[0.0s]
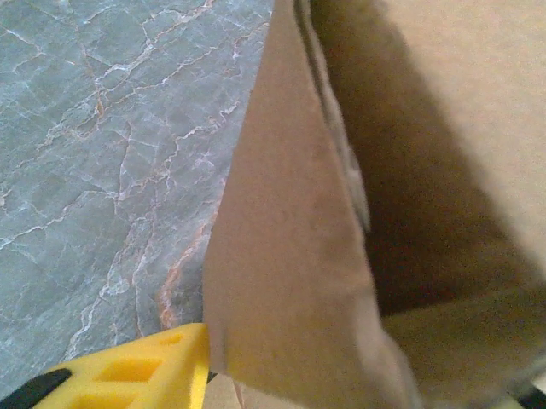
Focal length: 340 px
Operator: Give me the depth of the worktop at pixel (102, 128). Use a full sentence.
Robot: Relative to the camera, the worktop at pixel (102, 128) sits at a depth of 0.186 m.
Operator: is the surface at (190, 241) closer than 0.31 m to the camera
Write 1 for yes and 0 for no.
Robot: 1
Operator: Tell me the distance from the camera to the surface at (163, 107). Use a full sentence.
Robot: The z-distance from the camera to the surface at (163, 107) is 0.200 m.
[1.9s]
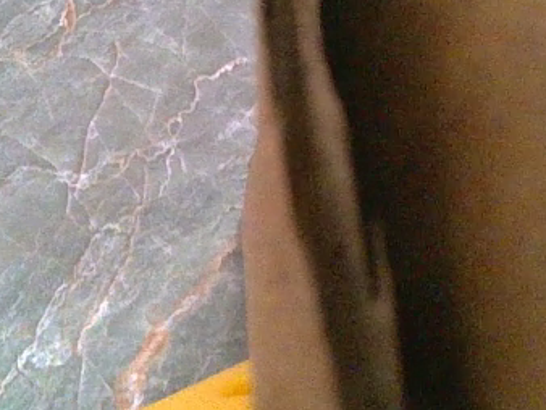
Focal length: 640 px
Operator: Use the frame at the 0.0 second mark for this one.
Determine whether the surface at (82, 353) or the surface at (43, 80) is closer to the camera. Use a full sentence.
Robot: Out of the surface at (82, 353) and the surface at (43, 80), closest to the camera is the surface at (82, 353).
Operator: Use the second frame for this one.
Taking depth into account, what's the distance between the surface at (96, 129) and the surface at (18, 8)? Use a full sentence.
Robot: The distance of the surface at (96, 129) from the surface at (18, 8) is about 0.048 m.
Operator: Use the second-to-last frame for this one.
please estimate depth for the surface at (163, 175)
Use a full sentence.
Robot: The picture puts the surface at (163, 175) at a depth of 0.188 m.
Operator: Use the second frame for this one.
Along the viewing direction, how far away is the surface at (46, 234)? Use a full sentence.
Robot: Measured from the camera, the surface at (46, 234) is 0.181 m away.
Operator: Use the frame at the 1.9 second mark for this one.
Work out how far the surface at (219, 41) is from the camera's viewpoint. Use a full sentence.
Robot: Along the camera's viewing axis, the surface at (219, 41) is 0.198 m out.
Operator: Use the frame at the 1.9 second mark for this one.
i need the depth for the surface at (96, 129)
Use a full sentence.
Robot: Along the camera's viewing axis, the surface at (96, 129) is 0.188 m out.
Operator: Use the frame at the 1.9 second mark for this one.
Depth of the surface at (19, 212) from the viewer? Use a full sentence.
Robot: Looking through the camera, the surface at (19, 212) is about 0.181 m away.
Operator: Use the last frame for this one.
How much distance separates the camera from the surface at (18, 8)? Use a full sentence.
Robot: The surface at (18, 8) has a depth from the camera of 0.194 m.
